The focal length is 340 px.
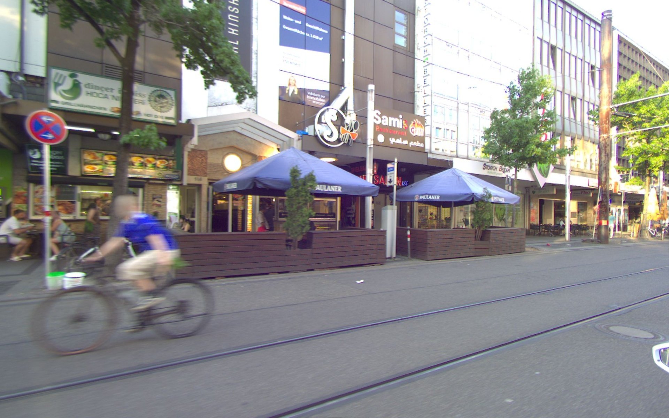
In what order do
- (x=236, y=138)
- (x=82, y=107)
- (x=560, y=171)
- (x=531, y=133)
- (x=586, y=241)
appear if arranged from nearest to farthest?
(x=82, y=107)
(x=236, y=138)
(x=531, y=133)
(x=586, y=241)
(x=560, y=171)

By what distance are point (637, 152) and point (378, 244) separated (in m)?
23.6

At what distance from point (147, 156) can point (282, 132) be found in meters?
4.51

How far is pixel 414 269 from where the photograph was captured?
898cm

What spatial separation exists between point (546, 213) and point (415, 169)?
1440 centimetres

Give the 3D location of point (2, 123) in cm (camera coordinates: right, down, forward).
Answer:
(-809, -205, 828)

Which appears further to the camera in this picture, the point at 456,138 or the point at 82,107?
the point at 456,138

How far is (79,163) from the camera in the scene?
10352 mm

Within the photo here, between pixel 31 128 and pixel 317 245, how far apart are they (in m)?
6.38

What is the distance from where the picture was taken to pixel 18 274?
7.27 metres

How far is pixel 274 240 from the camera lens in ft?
27.6

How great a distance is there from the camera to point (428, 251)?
11.4 m

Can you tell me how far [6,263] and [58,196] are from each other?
282cm

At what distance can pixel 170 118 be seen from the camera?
31.6 feet

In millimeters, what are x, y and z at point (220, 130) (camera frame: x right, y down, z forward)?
(-4298, -2893, 12667)

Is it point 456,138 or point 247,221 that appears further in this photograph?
point 456,138

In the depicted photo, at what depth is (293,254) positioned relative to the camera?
8.68 m

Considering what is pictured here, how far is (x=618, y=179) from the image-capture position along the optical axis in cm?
2951

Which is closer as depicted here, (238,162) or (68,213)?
(68,213)

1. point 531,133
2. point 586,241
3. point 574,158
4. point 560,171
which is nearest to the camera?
point 531,133

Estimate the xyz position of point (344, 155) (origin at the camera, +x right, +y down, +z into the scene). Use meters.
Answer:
(0.26, -2.09, 13.20)

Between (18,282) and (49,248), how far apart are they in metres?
4.39

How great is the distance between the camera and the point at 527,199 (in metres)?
23.9
